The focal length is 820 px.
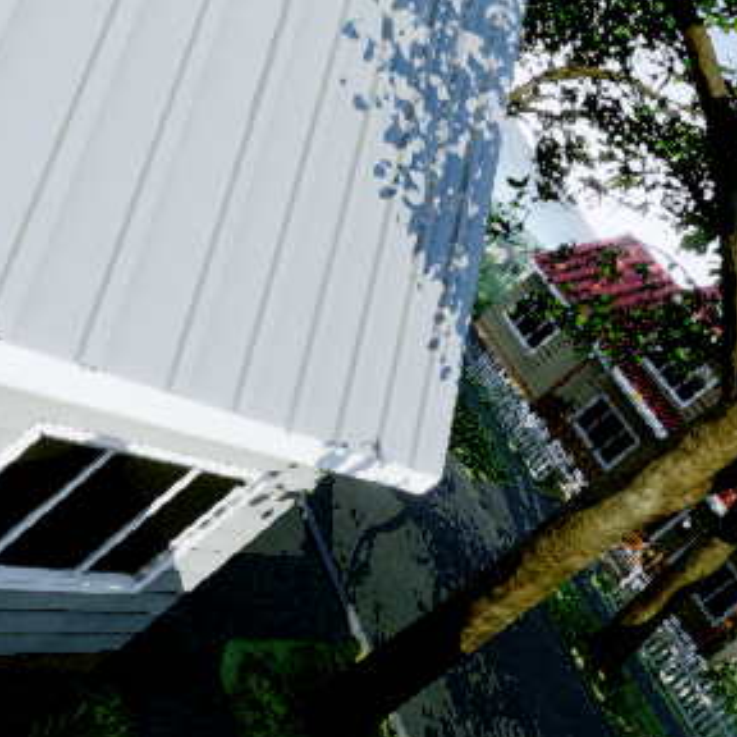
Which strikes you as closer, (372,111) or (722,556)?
(372,111)

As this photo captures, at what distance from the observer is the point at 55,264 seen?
363 centimetres

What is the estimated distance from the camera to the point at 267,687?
9092mm

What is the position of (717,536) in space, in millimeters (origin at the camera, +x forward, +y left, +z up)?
(16886, -7156, -3304)

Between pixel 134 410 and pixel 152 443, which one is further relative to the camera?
pixel 152 443

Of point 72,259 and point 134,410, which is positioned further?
point 134,410

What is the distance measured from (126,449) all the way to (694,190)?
648 centimetres

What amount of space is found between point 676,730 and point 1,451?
1784 cm

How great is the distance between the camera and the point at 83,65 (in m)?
3.59

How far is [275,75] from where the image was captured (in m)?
4.49

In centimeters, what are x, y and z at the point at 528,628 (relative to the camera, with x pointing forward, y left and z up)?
(1610, -305, -460)

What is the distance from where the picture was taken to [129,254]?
3.87 m

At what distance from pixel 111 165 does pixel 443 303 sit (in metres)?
3.07

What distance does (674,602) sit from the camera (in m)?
17.2

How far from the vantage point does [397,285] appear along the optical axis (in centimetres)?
579

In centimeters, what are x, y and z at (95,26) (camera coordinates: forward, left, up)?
(361, 121, 154)

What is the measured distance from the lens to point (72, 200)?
3.65 m

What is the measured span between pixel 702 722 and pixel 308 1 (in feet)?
67.2

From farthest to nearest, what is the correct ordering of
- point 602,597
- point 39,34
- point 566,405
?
point 566,405 → point 602,597 → point 39,34

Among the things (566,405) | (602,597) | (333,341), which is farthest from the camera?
(566,405)

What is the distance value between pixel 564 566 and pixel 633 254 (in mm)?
24390

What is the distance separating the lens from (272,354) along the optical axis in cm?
480

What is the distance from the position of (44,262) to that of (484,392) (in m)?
21.1
